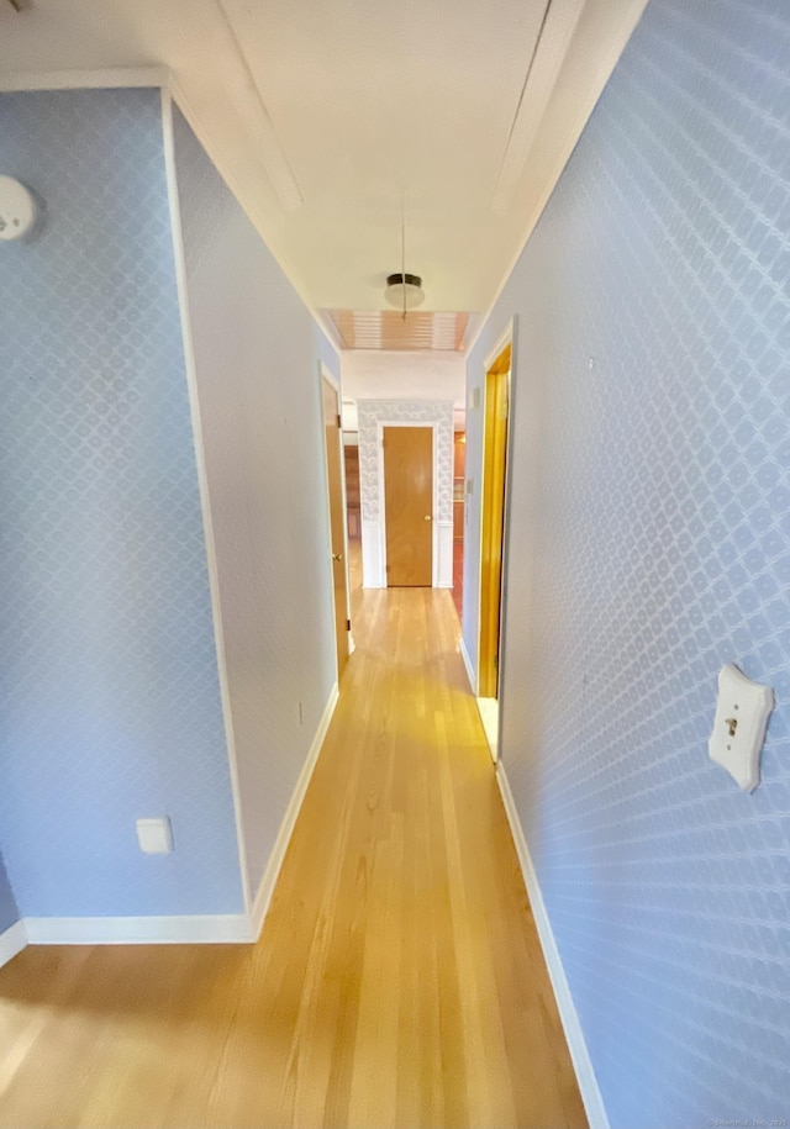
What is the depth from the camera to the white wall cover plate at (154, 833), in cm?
129.9
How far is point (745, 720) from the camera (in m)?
0.56
